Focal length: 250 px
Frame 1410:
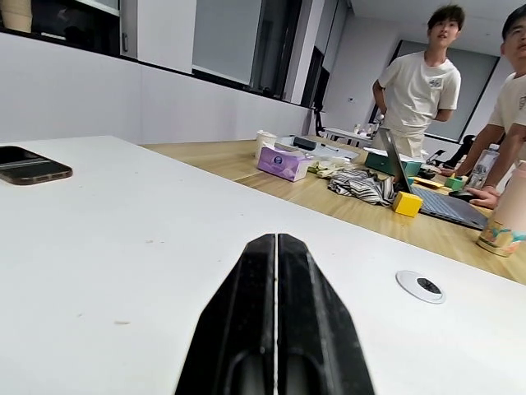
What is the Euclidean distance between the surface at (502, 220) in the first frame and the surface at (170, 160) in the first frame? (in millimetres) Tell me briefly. Best guess: 666 mm.
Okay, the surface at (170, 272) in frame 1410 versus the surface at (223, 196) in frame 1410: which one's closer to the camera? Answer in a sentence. The surface at (170, 272) in frame 1410 is closest.
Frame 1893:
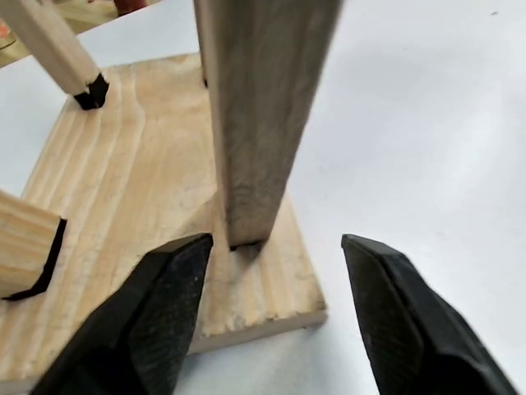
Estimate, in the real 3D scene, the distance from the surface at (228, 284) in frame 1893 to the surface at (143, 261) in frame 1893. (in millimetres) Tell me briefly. Around 47 mm.
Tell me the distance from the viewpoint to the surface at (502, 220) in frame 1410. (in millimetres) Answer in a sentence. The camera is 467 mm from the surface at (502, 220) in frame 1410.
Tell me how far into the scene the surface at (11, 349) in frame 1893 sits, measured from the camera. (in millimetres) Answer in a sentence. That's 100 mm.
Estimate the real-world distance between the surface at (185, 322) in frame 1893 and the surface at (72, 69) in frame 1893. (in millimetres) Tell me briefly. Around 215 mm.
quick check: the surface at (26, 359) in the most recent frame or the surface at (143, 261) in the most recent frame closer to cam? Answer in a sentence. The surface at (143, 261) in the most recent frame is the nearer one.
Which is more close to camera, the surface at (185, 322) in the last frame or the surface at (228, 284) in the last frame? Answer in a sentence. The surface at (185, 322) in the last frame is the nearer one.
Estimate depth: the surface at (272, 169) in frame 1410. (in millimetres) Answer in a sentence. That's 642 mm.
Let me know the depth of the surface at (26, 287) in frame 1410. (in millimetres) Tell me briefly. Approximately 195 mm.
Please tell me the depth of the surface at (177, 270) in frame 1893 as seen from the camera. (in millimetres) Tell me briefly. 70 mm, roughly.
